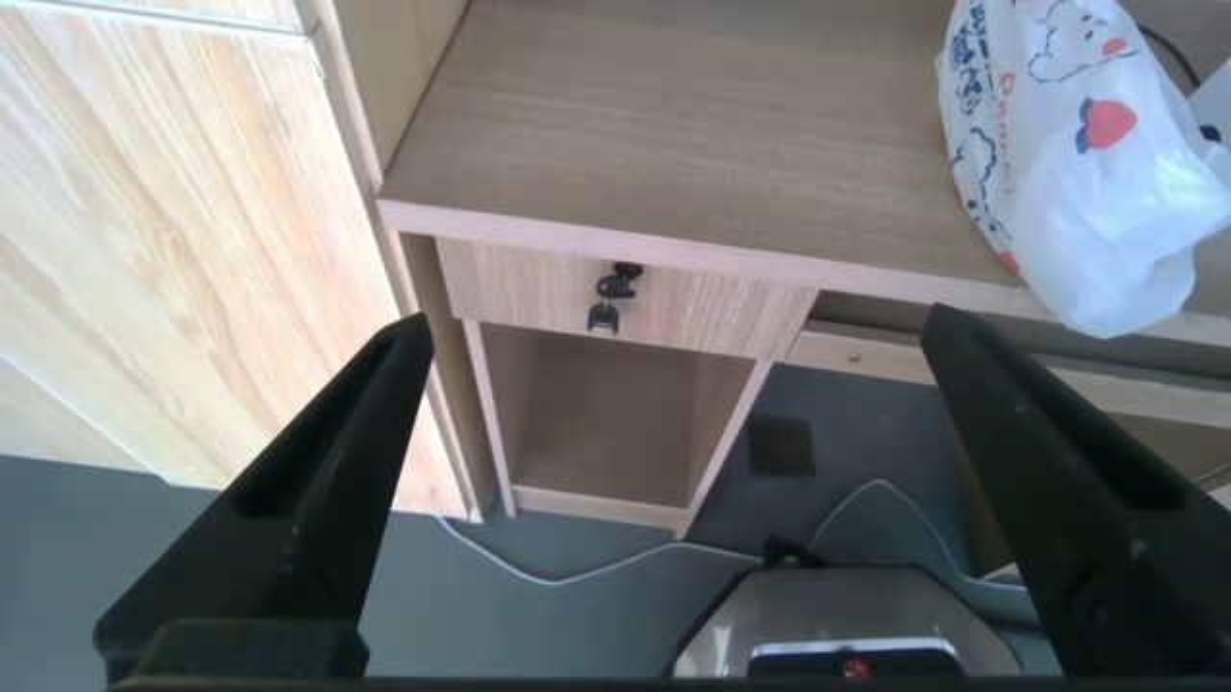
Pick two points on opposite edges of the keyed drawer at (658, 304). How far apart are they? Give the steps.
Actual span ≈ 28.8 cm
Opposite edges: (446, 276), (800, 324)
Span in pixels = √((800 − 446)² + (324 − 276)²) = 357 px
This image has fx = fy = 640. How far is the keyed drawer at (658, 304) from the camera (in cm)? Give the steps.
Distance from the camera = focal length × actual span / span in pixels = 640 × 28.8 / 357 = 51.6 cm
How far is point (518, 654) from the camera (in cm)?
93.2
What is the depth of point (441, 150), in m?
0.461
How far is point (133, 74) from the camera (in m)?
0.380
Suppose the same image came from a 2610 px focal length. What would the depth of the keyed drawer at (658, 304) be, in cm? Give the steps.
Distance from the camera = focal length × actual span / span in pixels = 2610 × 28.8 / 357 = 210.6 cm
